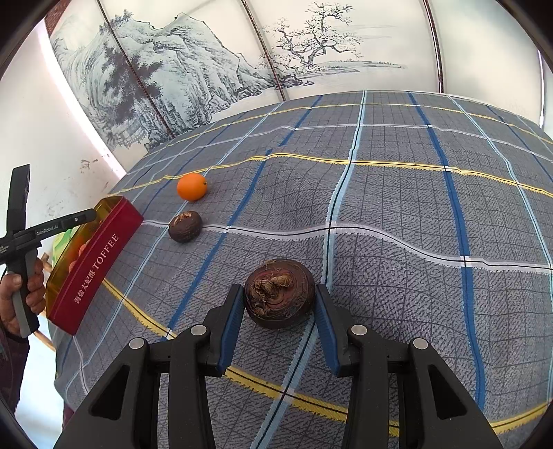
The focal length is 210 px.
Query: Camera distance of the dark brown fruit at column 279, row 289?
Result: 11.0 cm.
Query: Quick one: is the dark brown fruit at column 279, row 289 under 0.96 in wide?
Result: No.
